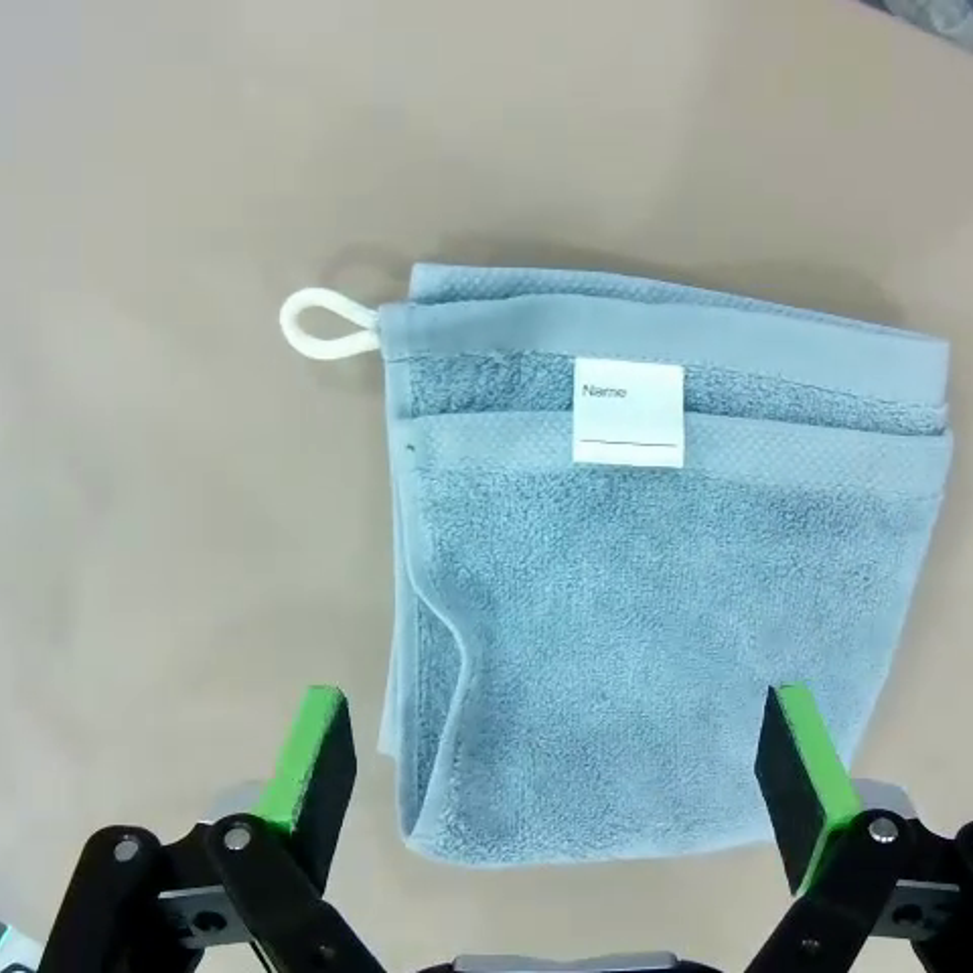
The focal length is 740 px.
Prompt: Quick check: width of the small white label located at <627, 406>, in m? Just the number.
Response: 0.030

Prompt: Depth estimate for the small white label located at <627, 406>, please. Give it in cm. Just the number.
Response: 20.2

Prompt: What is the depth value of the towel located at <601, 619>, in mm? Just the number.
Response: 221

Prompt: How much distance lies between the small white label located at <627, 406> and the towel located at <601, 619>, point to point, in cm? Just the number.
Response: 6.5

